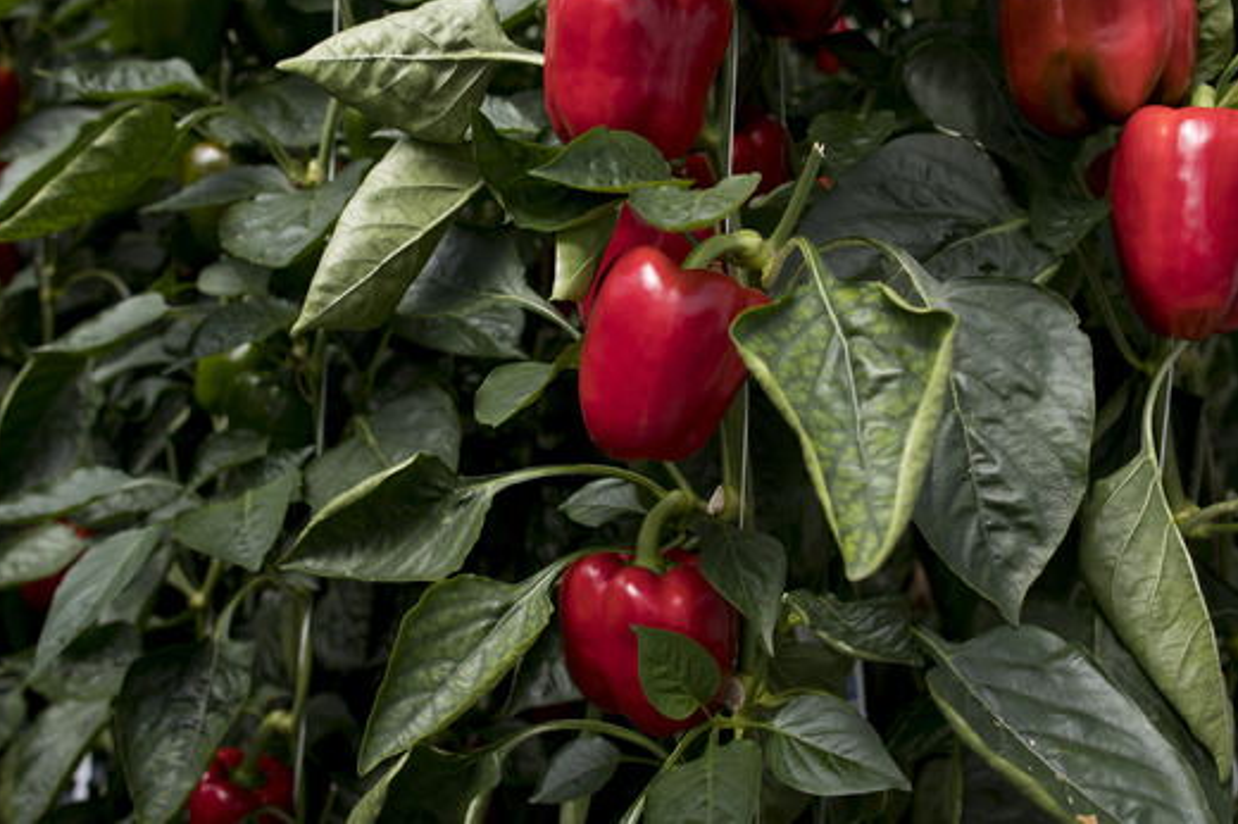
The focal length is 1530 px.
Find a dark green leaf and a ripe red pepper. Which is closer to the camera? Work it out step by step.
Dark green leaf: at (855, 398), depth ≈ 54.7 cm
Ripe red pepper: at (1201, 215), depth ≈ 62.4 cm
Compare the depths: 54.7 < 62.4
Answer: dark green leaf
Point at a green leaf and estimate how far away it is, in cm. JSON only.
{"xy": [1005, 434], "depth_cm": 60.9}
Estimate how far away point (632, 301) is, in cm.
61.9
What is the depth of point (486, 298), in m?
0.77
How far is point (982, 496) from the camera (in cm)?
60.3
